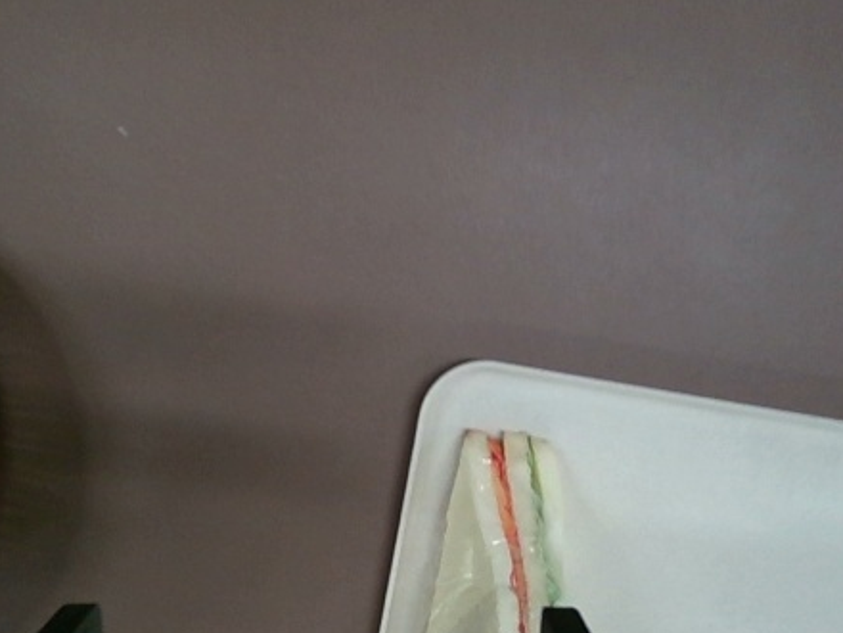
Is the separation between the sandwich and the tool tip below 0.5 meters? Yes.
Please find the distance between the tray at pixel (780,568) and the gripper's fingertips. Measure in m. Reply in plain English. Around 0.350 meters, I'd say.
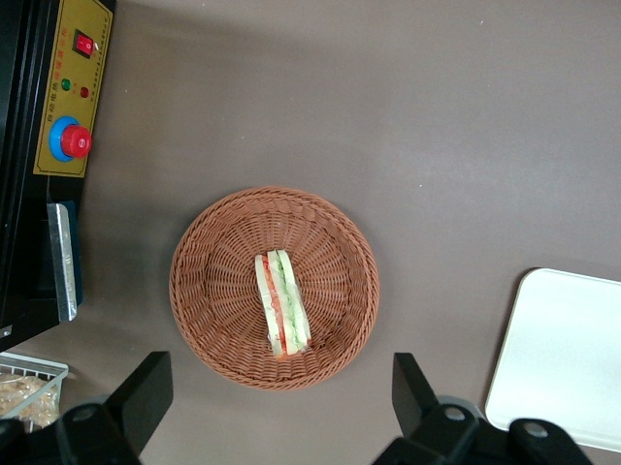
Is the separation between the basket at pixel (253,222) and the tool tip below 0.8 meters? Yes.
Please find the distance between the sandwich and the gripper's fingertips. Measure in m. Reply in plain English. Around 0.323 meters, I'd say.
